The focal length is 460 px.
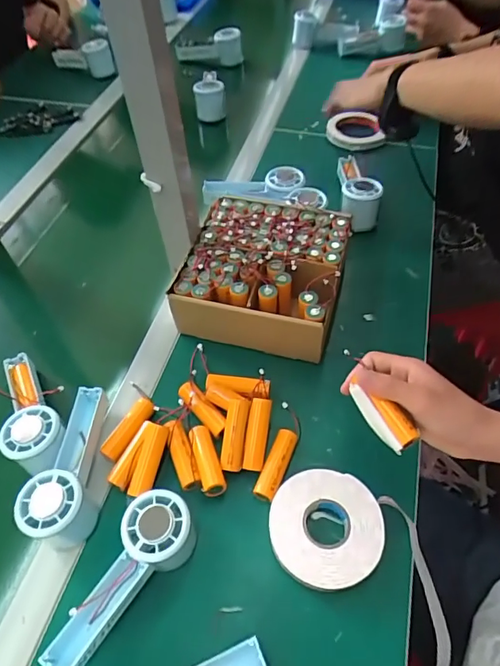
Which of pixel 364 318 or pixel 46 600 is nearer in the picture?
pixel 46 600

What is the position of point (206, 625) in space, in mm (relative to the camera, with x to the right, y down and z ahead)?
(-38, 250, 393)

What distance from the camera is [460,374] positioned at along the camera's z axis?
148.1cm

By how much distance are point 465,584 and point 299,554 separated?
207mm

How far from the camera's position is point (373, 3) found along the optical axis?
1.35 meters

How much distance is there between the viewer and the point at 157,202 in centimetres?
52.2

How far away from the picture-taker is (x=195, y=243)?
22.61 inches

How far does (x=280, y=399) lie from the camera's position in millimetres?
518

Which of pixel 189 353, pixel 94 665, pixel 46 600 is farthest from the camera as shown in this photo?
pixel 189 353

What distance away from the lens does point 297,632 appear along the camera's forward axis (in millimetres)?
391

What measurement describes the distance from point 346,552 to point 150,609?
17.7 centimetres

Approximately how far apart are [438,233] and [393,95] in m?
0.27

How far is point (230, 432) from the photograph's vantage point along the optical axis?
46.6 centimetres

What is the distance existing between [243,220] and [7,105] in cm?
65.9

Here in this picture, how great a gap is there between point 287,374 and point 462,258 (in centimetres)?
42.9

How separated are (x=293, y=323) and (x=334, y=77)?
3.402ft

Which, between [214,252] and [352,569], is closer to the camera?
[352,569]

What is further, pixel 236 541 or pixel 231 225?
pixel 231 225

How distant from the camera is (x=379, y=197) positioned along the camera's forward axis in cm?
65.5

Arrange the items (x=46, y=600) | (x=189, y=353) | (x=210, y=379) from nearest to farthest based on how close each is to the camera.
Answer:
(x=46, y=600) → (x=210, y=379) → (x=189, y=353)

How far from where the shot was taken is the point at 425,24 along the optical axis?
3.837ft

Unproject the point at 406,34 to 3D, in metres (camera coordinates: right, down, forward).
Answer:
(0.390, -0.744, 1.146)

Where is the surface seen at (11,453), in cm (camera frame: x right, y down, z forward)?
(-22.5, 11.4, 43.5)
